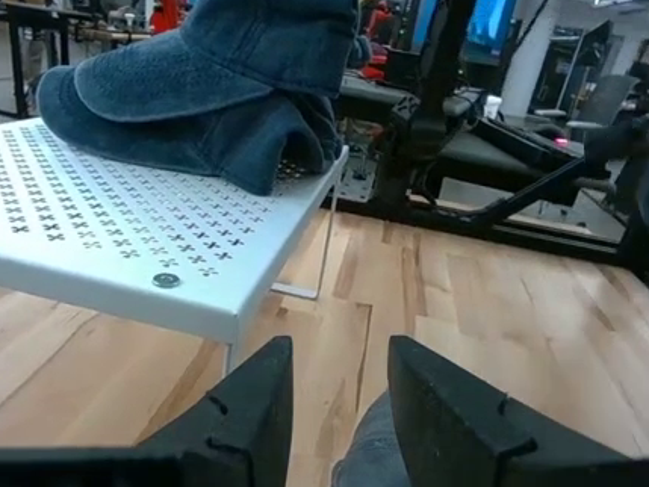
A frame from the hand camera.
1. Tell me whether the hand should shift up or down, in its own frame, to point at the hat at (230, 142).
Up
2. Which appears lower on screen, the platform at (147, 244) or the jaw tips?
The jaw tips
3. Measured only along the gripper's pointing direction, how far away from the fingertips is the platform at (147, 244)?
9 centimetres
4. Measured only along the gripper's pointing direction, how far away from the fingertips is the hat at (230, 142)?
21 centimetres
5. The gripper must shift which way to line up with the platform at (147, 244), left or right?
Left
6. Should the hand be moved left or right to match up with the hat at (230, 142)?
Left
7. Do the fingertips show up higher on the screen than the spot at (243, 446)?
Yes
